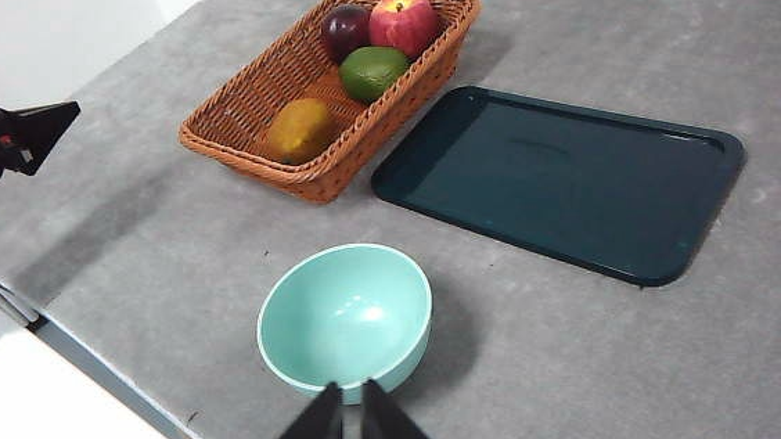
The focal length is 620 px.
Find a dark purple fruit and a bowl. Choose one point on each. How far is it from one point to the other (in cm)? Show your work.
Dark purple fruit: pixel (342, 32), depth ~ 65.5 cm
Bowl: pixel (345, 316), depth ~ 46.2 cm
Difference in the image plane ~ 27.8 cm
Depth difference = 65.5 - 46.2 = 19.3 cm
Distance = sqrt(difference in the image plane**2 + depth difference**2) = sqrt(27.8**2 + 19.3**2) = 33.8 cm
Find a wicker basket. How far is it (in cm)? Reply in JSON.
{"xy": [225, 129], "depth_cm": 64.3}
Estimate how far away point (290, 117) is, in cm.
57.6
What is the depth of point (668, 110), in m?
0.536
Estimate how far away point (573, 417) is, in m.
0.382
